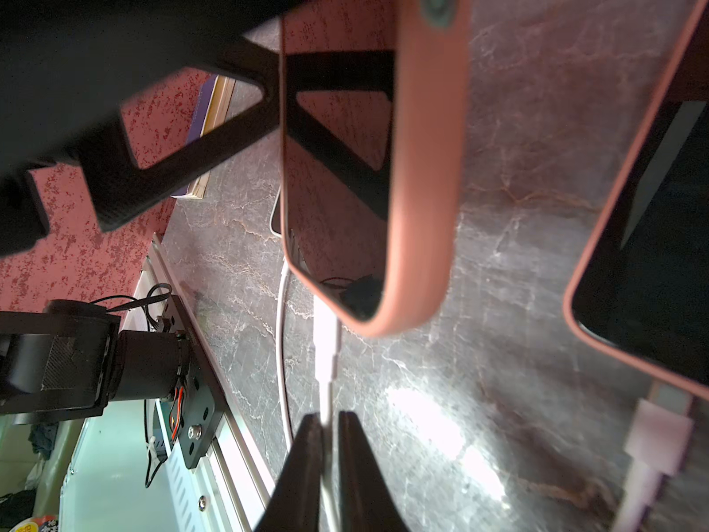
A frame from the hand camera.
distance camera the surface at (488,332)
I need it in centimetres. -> 13.5
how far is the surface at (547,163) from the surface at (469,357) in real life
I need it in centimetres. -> 8.4
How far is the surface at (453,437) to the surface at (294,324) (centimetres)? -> 12.2
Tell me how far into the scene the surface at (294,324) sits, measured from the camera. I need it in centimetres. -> 21.6
